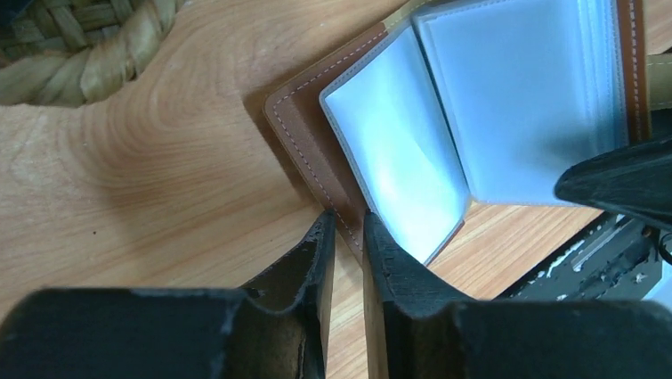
(1) Please report the left/right offset of the brown cover at x=295, y=115 from the gripper. Answer in a sentence.
Solution: The left/right displacement of the brown cover at x=295, y=115 relative to the tool tip is 2.0 cm to the left.
(2) What is the projected distance from the fingertips to the brown cover at x=295, y=115 along the approach direction? Answer in a sentence.
Solution: Along where the gripper points, the separation between its tips and the brown cover at x=295, y=115 is 2.4 cm.
(3) For the next grasp on the basket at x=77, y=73, shift left or shift right? Answer in a sentence.
Solution: The side of the gripper that the basket is on is the left.
(4) how far away is the basket from the camera in this shot
Tell me briefly.
Solution: The basket appears at a camera distance of 5.7 cm.
